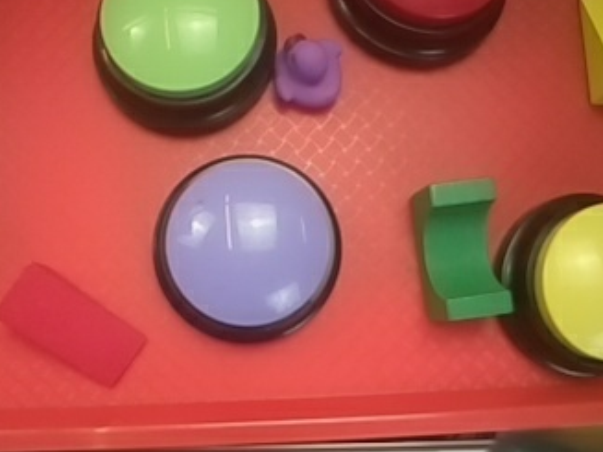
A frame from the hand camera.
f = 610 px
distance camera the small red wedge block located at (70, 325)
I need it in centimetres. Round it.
26 centimeters.

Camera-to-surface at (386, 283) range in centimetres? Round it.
29 centimeters.

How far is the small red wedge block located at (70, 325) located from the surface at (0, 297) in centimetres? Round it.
4 centimeters.

